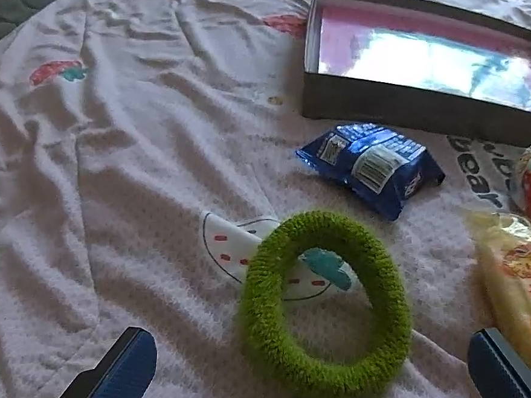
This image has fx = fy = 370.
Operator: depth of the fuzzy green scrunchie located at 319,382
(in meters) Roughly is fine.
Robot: about 0.13 m
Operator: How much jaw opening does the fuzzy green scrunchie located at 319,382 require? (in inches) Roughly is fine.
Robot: about 3 in
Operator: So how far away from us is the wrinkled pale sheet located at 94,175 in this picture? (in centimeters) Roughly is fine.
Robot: about 19 cm
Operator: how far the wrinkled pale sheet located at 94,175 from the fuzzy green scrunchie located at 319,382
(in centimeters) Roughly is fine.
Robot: about 17 cm
